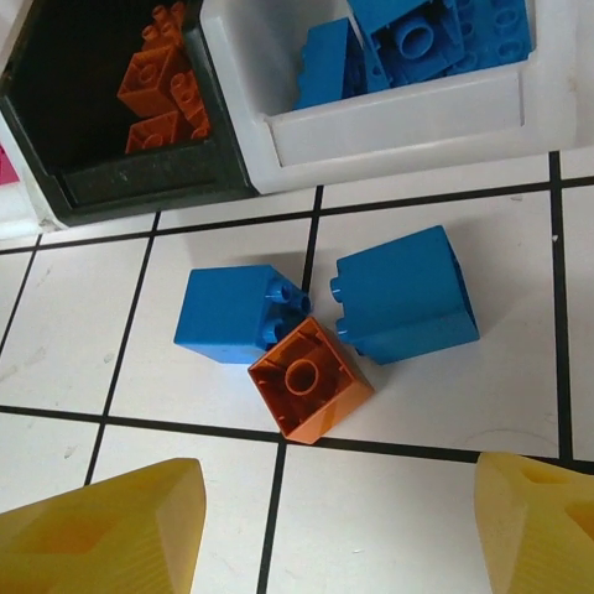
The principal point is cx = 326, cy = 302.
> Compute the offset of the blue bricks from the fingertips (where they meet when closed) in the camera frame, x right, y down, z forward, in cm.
3.4, -13.1, 8.6
